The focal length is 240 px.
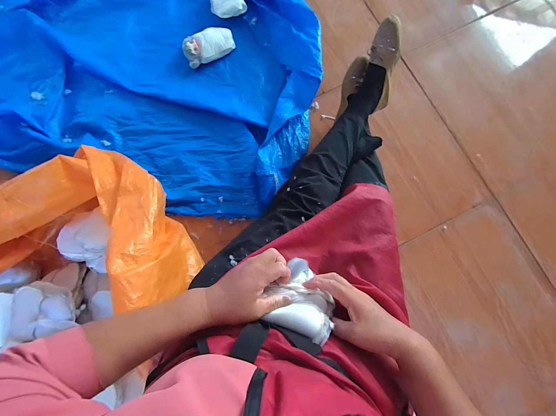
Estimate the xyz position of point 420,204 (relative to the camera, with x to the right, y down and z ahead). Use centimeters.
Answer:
(48.6, -1.1, 81.4)

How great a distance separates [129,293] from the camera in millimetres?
440

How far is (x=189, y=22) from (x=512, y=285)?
1451 mm

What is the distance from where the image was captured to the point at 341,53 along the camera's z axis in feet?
2.886

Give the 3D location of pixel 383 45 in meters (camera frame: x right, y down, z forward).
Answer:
(0.271, -0.416, 0.610)

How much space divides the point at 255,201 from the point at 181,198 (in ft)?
0.817

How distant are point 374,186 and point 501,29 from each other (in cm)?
94.4

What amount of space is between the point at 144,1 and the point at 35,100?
0.546m

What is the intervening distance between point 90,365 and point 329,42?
3.566ft

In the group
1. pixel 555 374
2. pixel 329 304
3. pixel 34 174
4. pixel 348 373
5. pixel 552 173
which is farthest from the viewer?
pixel 552 173

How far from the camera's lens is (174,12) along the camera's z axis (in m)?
0.906

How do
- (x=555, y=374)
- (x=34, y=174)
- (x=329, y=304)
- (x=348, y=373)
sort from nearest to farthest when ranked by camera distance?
(x=348, y=373), (x=329, y=304), (x=34, y=174), (x=555, y=374)

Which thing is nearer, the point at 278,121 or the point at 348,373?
the point at 348,373

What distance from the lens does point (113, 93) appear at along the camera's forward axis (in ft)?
2.855

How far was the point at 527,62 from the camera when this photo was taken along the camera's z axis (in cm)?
83.6

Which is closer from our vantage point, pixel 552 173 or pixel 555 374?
pixel 555 374

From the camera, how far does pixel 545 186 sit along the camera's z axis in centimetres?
78.2

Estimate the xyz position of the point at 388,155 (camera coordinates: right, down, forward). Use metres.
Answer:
(0.389, -0.183, 0.835)

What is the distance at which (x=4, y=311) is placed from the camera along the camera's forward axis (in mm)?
677

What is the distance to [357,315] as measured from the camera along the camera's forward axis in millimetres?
330

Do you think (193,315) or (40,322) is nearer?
(193,315)

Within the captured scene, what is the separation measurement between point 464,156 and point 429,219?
0.827ft

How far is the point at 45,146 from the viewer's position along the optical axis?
0.843 metres
